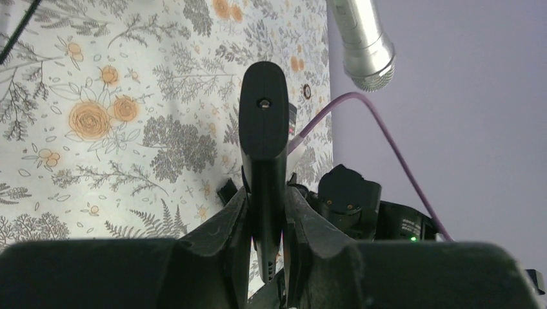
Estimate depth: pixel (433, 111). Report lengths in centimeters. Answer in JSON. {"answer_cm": 77.3}
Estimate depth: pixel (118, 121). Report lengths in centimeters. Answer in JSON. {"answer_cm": 30.9}
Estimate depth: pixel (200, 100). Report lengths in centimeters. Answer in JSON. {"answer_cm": 41.7}
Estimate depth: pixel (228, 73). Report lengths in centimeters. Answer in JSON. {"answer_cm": 46.8}
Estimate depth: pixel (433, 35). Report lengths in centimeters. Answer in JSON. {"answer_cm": 75.0}
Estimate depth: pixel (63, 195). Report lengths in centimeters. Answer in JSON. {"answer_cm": 26.5}
